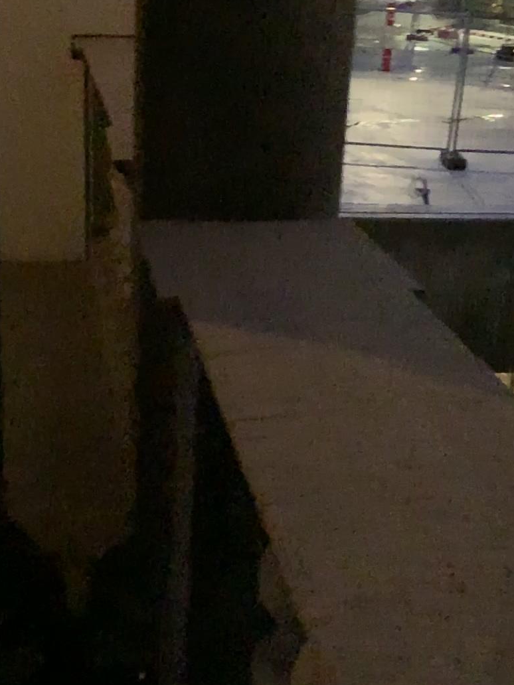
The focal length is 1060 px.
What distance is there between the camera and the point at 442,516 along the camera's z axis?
933mm

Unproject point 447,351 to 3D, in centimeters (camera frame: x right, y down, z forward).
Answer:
(24, 1, 132)

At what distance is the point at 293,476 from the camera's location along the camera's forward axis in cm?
100

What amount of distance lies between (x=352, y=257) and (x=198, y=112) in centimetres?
42

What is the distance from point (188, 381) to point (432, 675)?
121 centimetres

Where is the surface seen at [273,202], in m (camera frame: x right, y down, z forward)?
(0.03, -0.26, 1.93)

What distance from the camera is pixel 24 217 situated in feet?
15.2

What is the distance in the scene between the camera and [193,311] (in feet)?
4.56

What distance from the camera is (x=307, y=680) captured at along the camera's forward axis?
4.01 ft

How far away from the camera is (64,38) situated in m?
4.39

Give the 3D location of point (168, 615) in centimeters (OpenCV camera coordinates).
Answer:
(-17, 53, 210)

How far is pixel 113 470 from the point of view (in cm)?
301

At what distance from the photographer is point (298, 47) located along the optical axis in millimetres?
1843

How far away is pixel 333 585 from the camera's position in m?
0.84
